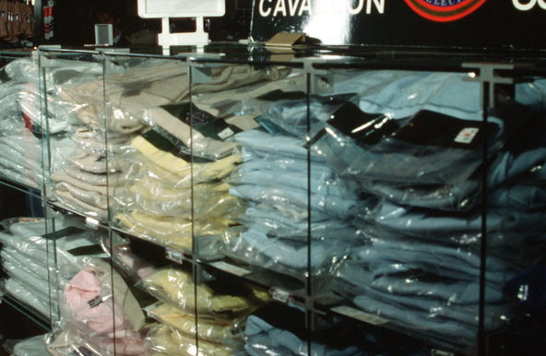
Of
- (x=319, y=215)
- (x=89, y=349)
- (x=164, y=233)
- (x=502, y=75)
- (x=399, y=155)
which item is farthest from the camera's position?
(x=89, y=349)

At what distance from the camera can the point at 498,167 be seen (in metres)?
1.07

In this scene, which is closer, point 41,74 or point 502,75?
point 502,75

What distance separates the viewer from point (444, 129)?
1.14 m

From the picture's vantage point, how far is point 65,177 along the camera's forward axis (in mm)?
2261

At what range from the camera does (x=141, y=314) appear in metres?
2.06

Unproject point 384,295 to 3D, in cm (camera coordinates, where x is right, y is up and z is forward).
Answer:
(19, -20, 124)

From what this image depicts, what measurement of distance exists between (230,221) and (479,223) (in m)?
0.72

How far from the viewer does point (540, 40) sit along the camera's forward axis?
1399 mm

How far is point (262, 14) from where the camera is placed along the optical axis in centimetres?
216

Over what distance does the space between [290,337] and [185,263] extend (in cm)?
33

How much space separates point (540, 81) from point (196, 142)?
84 cm

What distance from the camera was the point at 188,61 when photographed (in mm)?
1657

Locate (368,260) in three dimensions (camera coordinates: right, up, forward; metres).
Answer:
(0.17, -0.14, 1.27)

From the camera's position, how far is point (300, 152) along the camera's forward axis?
4.83 ft

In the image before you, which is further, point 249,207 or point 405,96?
point 249,207

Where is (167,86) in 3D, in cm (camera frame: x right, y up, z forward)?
(-28, 24, 192)

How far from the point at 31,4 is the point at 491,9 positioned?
4.29m

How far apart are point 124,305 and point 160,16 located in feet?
3.07

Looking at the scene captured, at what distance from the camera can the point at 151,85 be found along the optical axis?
195cm

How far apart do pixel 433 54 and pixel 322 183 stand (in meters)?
0.34

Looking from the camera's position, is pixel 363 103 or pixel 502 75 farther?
pixel 363 103

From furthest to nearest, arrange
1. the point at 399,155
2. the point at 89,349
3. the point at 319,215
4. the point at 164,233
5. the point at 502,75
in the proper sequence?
the point at 89,349 → the point at 164,233 → the point at 319,215 → the point at 399,155 → the point at 502,75
